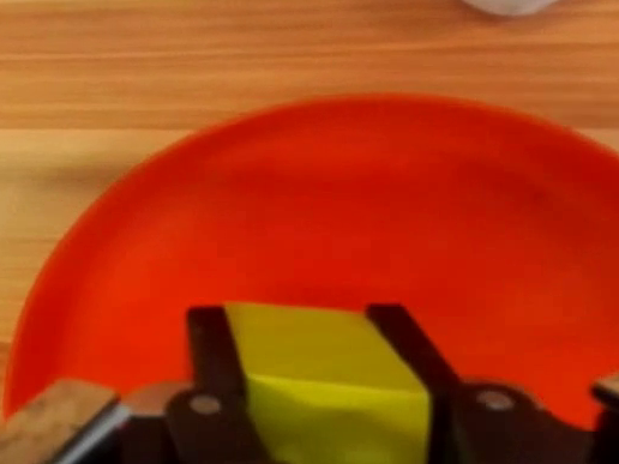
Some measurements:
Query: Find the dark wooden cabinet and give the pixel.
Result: I don't see any dark wooden cabinet in this image.
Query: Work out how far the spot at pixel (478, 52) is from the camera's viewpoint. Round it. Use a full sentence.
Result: The estimated depth of the spot at pixel (478, 52) from the camera is 20 cm.
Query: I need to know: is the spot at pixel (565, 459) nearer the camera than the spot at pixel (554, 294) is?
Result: Yes.
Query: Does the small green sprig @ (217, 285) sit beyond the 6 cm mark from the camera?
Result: I can't tell, because I don't see any small green sprig.
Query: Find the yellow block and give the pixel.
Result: (338, 437)
